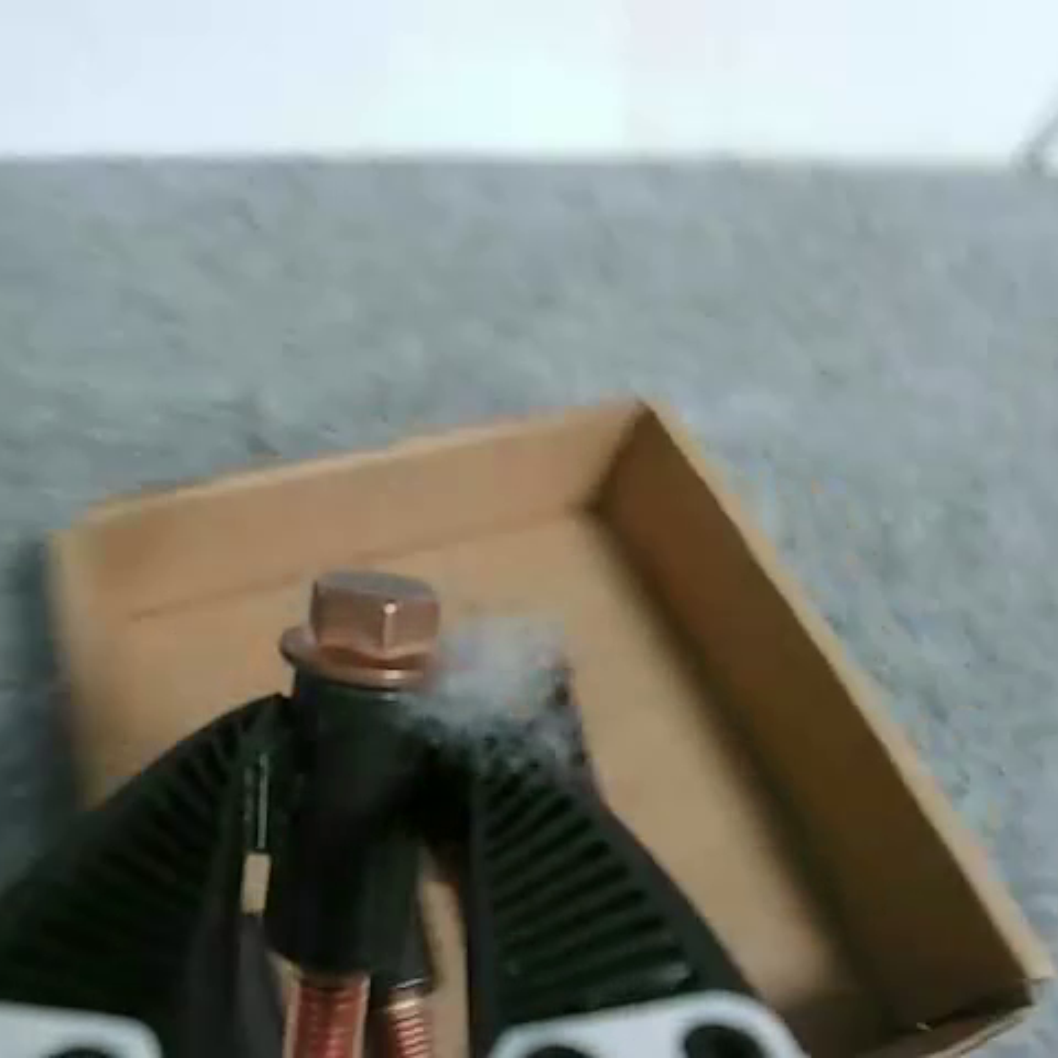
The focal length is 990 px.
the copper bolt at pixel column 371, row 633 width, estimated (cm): 1.6
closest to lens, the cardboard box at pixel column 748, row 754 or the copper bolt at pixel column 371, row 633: copper bolt
